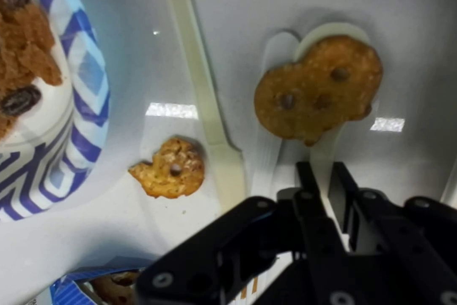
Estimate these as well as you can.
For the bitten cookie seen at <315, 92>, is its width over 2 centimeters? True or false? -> True.
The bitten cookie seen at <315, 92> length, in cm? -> 6.1 centimeters.
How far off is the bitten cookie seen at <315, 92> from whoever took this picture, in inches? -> 5.7 inches.
